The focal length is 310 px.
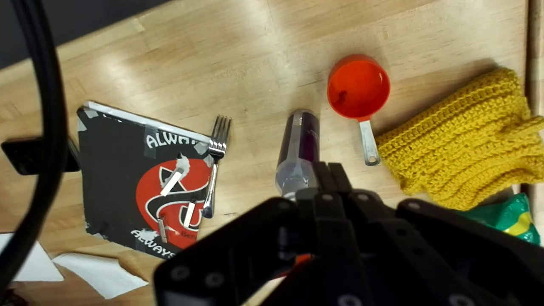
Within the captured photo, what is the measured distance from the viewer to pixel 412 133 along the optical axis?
386 millimetres

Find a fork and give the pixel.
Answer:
(218, 157)

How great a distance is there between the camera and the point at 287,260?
123 millimetres

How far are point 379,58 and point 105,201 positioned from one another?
1.716 ft

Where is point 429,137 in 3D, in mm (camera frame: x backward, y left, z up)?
(-376, -188, 20)

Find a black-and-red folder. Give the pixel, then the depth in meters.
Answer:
(114, 170), 0.533 meters

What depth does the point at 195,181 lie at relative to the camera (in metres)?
0.52

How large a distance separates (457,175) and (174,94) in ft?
1.33

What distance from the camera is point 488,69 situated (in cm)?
37.1

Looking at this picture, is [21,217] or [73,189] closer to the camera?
[73,189]

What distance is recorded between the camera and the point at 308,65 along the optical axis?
15.79 inches

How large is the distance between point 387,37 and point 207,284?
14.53 inches

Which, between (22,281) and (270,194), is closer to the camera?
(270,194)

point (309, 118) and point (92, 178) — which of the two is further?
point (92, 178)

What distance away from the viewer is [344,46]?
38.3cm

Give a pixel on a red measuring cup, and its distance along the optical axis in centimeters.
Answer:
(359, 87), 40.3 centimeters

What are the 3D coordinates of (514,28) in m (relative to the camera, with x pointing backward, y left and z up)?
(-0.347, -0.268, 0.139)

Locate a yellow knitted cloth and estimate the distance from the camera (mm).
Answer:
(467,140), 374 mm

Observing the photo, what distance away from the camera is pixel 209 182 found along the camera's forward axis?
1.693 feet

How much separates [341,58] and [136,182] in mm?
391

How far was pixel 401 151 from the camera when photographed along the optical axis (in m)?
0.40
